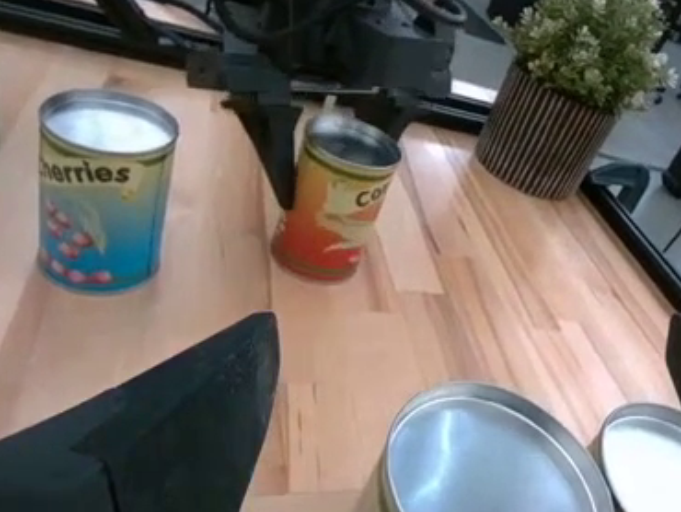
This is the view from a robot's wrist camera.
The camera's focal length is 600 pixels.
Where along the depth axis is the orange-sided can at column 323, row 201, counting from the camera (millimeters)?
393 mm

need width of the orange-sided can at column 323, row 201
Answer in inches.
2.3 in

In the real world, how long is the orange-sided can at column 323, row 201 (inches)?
4.5 in

